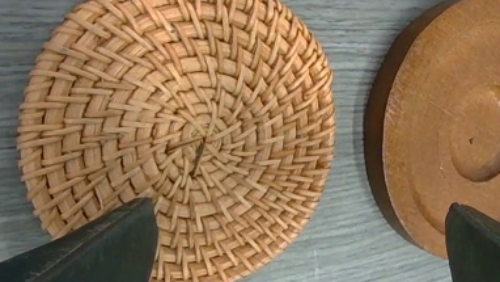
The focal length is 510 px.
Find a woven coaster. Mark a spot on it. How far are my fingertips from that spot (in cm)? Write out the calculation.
Where the fingertips would meet: pixel (299, 210), depth ≈ 14.9 cm
Woven coaster: pixel (179, 91), depth ≈ 15.1 cm
Ahead = object depth - fingertip depth = 15.1 - 14.9 = 0.2 cm
Right of the fingertips ≈ -3.5 cm
Down from the fingertips ≈ -3.5 cm
Total distance = √(ahead² + right² + down²) = √(0.2² + (-3.5)² + (-3.5)²) = 5.0 cm
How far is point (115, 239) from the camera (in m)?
0.118
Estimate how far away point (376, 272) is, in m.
0.205
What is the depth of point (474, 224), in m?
0.124
